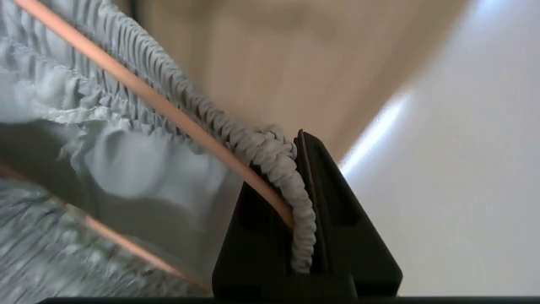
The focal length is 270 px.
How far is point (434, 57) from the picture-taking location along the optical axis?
746mm

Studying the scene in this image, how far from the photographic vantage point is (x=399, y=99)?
0.877m

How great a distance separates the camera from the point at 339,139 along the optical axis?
3.419ft

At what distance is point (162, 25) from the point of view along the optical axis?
1.745ft

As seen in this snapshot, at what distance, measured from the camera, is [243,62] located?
67.1cm

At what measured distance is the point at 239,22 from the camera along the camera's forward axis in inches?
22.95

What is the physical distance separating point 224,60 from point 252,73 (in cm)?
9.2

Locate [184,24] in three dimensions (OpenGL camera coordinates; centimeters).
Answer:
(-16.5, 25.1, -54.4)

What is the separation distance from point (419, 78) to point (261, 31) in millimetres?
494

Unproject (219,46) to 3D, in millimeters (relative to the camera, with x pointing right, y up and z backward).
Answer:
(-106, 233, -614)

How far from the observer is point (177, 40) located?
566 millimetres

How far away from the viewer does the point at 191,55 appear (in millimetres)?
606

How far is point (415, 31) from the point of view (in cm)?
73.9

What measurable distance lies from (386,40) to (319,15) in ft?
0.759

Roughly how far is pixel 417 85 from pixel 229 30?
578mm

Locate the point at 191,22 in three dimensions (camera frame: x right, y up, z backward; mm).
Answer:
(-151, 255, -544)
